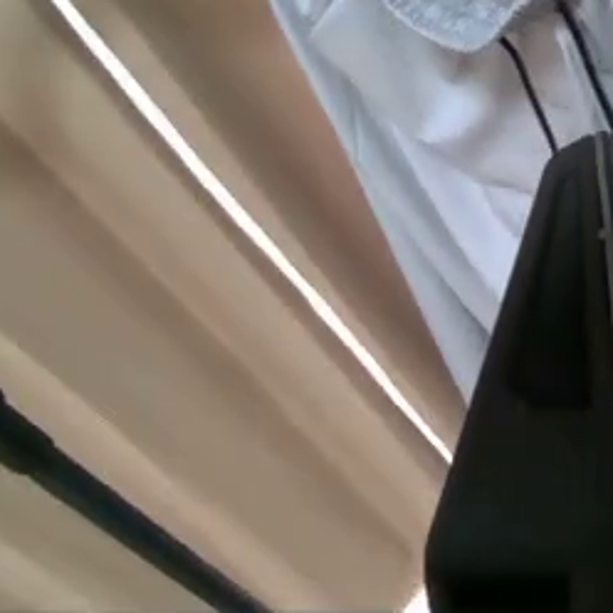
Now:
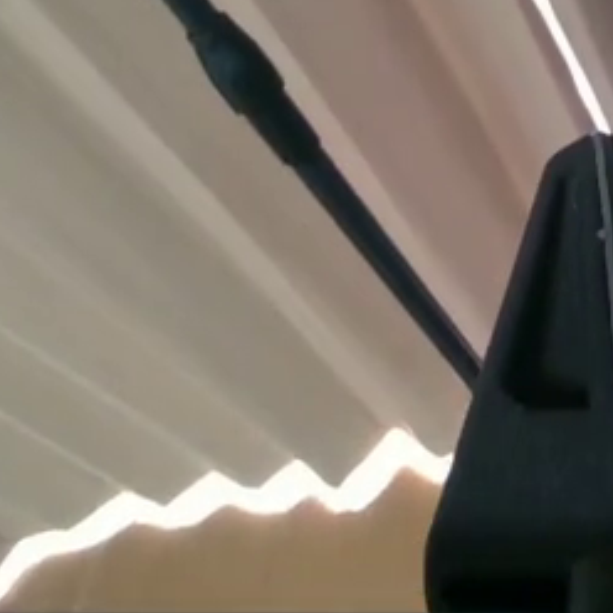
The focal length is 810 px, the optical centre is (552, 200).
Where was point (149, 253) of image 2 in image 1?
out of view
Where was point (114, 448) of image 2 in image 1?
out of view
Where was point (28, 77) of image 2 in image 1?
out of view
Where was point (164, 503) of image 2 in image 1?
out of view
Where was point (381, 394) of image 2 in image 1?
out of view
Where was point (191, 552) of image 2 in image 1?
out of view
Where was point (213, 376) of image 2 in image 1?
out of view
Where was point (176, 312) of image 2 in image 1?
out of view
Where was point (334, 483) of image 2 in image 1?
out of view
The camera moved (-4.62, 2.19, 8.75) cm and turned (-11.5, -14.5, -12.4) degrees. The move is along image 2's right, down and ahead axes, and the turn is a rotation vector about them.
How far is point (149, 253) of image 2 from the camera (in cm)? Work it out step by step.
Match in image 1: out of view, so can't triangulate
Depth: about 94.0 cm
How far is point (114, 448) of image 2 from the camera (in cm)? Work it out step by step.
Match in image 1: out of view, so can't triangulate
Depth: about 117.0 cm
